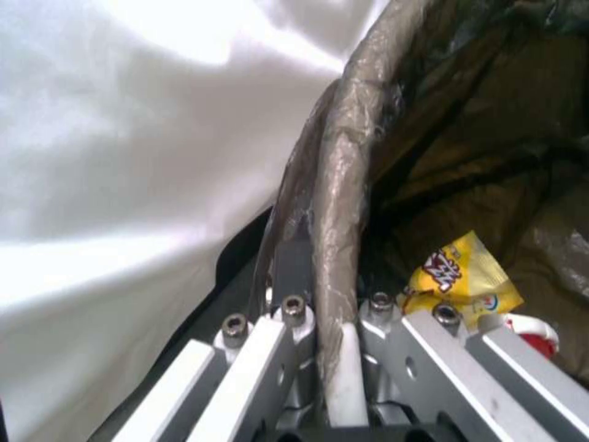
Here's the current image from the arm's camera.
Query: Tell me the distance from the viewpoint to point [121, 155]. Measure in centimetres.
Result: 16.0 cm
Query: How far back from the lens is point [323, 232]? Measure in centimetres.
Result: 10.4 cm
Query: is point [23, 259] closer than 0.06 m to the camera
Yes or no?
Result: no
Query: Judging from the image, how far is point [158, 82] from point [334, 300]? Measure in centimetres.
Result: 13.2 cm
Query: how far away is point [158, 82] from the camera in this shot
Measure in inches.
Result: 6.3 in
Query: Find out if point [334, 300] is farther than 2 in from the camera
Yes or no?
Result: yes
